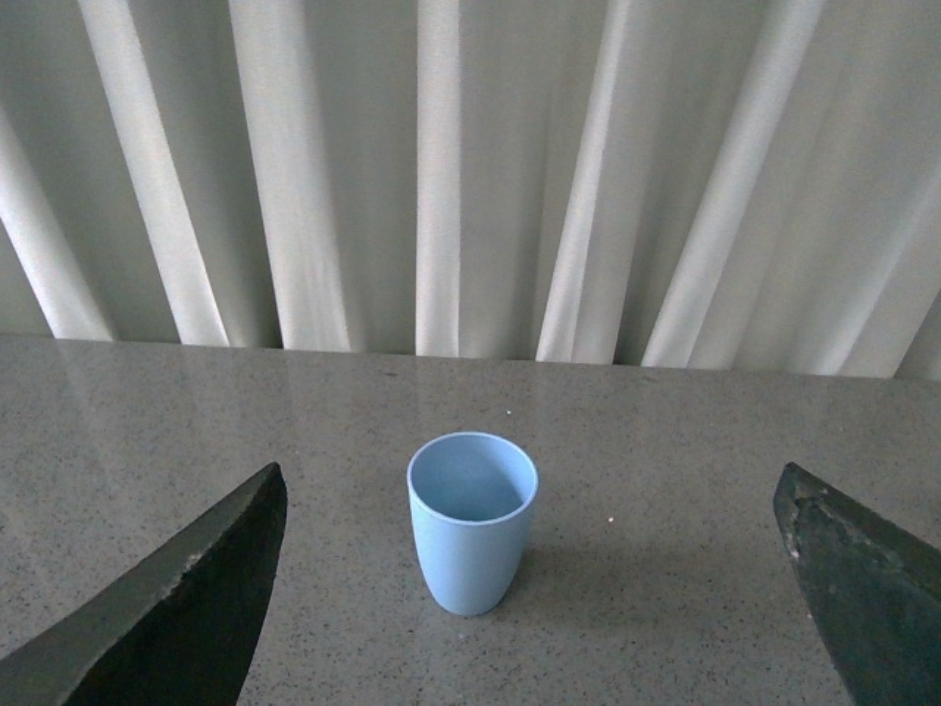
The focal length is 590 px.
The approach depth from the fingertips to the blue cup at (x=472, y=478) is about 0.222 m.
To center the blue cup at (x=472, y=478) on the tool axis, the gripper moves 0.006 m left and 0.193 m down.
